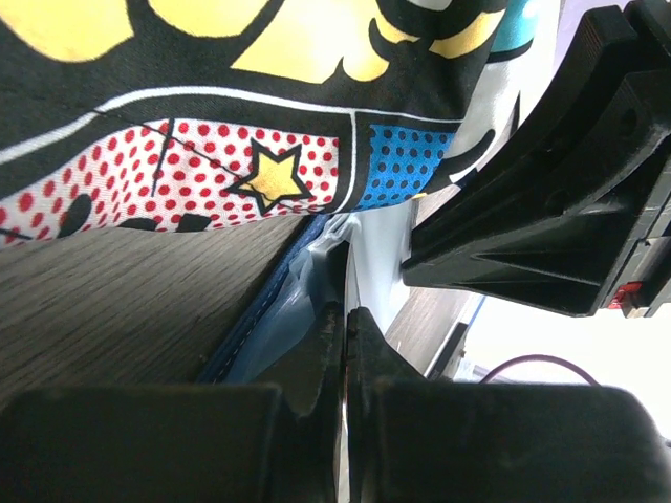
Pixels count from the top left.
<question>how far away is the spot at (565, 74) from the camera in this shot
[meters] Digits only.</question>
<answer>0.154</answer>
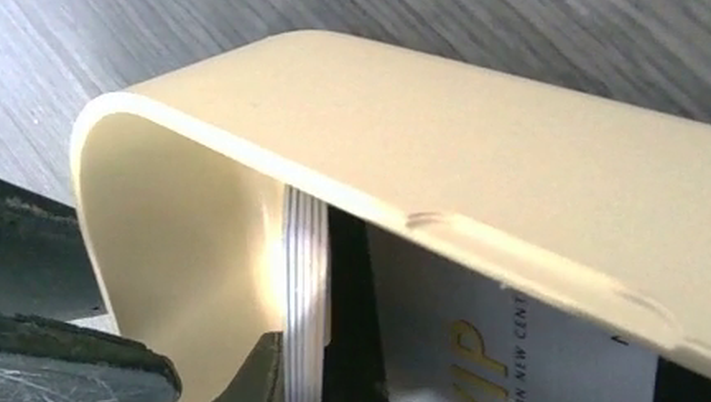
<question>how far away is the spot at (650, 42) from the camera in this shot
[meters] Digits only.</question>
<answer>0.090</answer>
